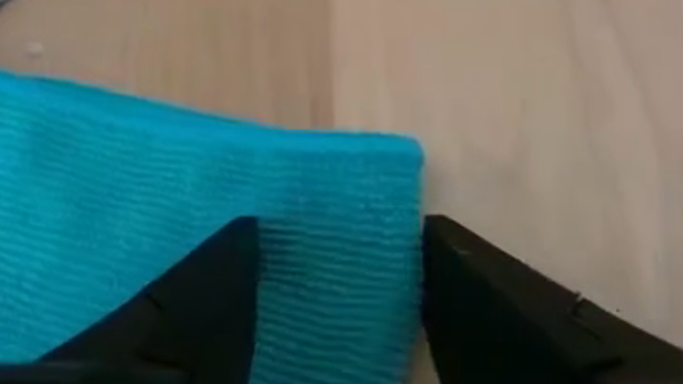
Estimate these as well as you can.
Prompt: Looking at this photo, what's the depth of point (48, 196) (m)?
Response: about 0.12 m

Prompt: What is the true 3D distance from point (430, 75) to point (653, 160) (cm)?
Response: about 4 cm

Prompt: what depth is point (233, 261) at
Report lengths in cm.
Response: about 9 cm

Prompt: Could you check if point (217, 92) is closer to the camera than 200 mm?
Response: yes

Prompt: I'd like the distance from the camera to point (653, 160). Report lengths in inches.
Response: about 4 in

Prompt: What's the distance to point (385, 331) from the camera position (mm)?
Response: about 108 mm

